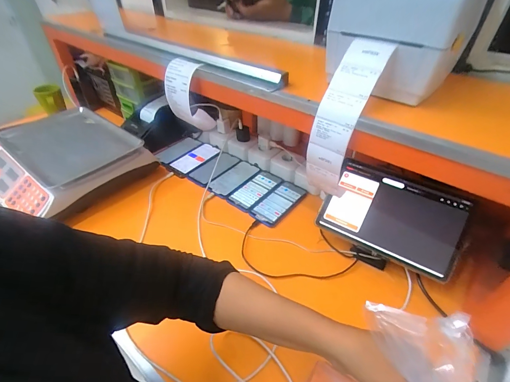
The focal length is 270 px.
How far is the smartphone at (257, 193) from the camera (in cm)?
73.7
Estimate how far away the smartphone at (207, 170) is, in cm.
80.9
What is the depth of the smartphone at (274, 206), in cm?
69.7
